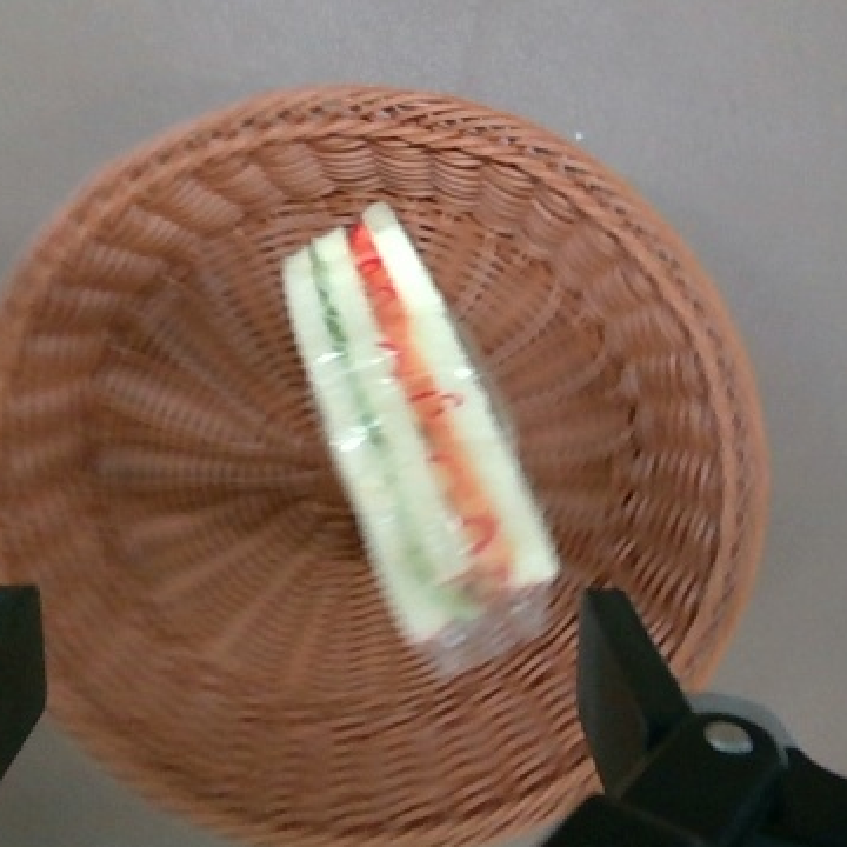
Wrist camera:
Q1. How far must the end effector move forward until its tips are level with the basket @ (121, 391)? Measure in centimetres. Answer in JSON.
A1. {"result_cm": 20.7}

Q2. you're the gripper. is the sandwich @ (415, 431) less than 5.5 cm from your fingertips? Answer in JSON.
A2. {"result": false}

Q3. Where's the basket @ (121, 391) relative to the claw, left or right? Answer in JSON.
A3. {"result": "left"}

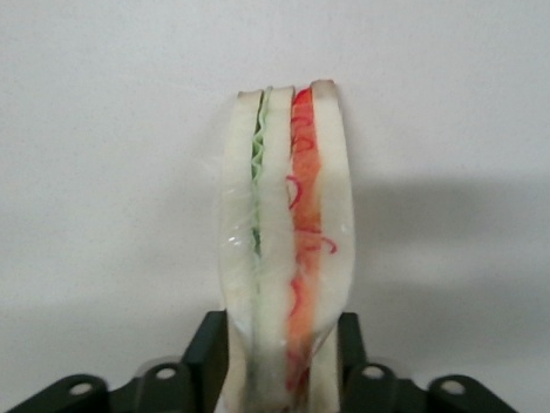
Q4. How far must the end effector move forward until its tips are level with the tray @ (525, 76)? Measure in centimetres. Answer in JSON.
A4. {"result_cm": 6.7}

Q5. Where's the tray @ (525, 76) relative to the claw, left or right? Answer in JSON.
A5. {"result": "right"}

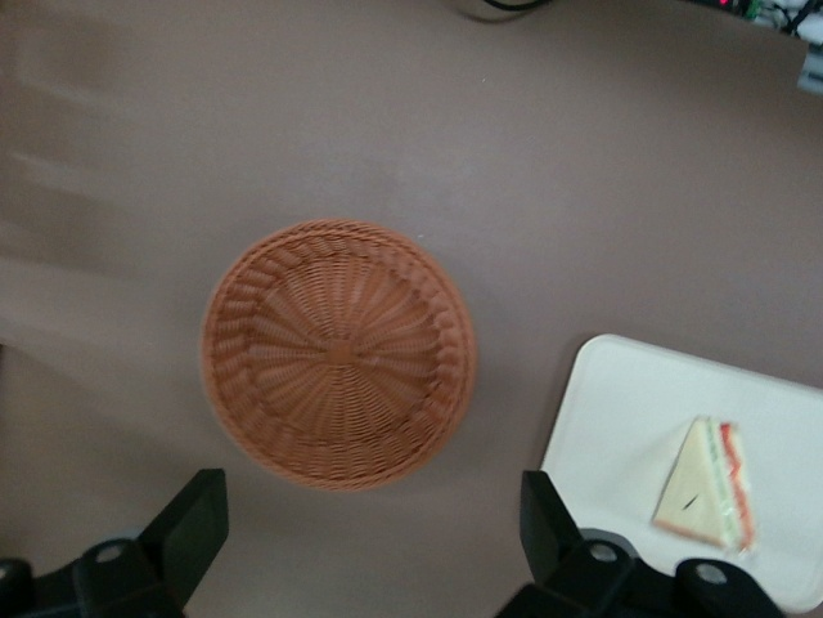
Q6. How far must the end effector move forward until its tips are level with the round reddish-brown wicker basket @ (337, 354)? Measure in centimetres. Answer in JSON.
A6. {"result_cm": 40.3}

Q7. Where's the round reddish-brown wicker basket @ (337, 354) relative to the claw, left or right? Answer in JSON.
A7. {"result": "left"}

